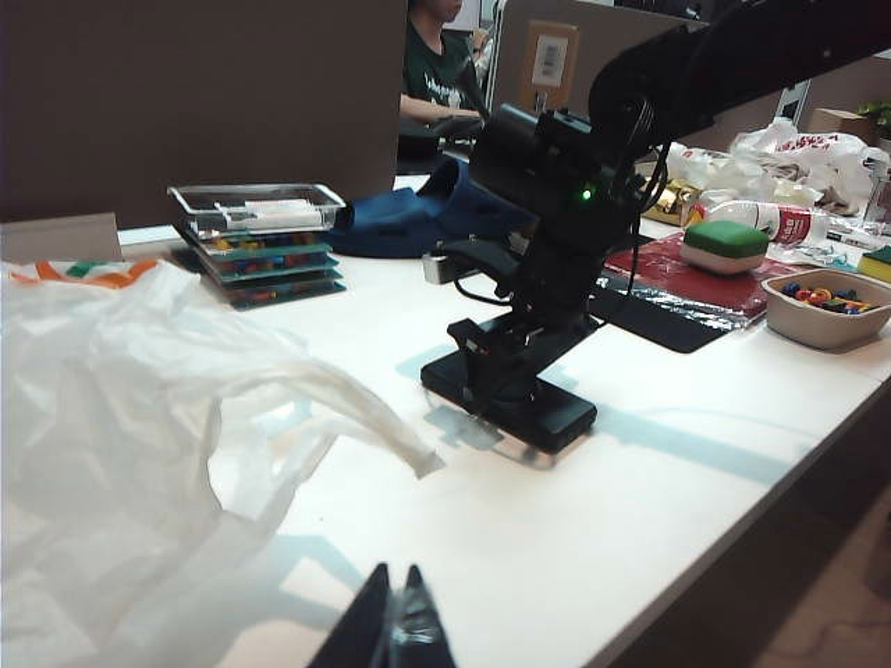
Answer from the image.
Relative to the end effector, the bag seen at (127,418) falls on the left.
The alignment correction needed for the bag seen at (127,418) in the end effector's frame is 12.4 cm to the left and 7.3 cm down.
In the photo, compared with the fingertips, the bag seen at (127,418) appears higher.
